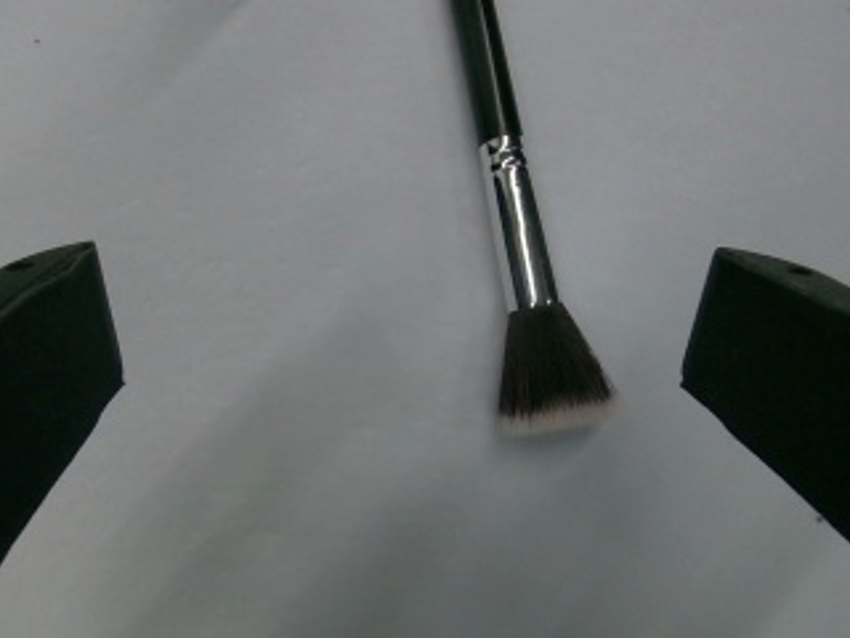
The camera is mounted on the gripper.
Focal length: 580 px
the silver ferrule at pixel x=519, y=237 est. width (centimeters): 1.1
3D distance between the makeup brush at pixel x=553, y=394 and the silver ferrule at pixel x=519, y=237 (centimeters): 4.3
the silver ferrule at pixel x=519, y=237 observed depth (centimeters): 15.4
the makeup brush at pixel x=553, y=394 depth estimate (centimeters): 13.7
